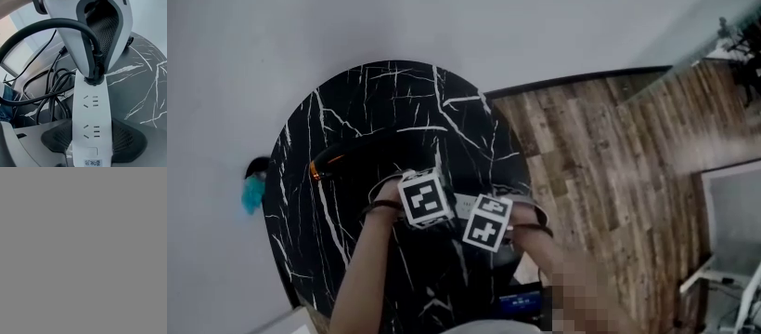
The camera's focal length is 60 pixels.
Q: quick q: the power strip located at (90,120) farther from cam than the black plug located at (94,79)? True or false?
A: false
Q: distance from camera to pixel (49,47)?
A: 11.4 in
Q: Work out how far pixel (123,109) is from the camera's viewpoint.
A: 3.5 in
Q: Estimate depth: pixel (140,97).
A: 3.5 in
Q: Which is the more faraway one, pixel (77,80) or pixel (99,129)?
A: pixel (77,80)
Q: Pixel (64,46) and pixel (104,68): which of them is farther from the lens?
A: pixel (64,46)
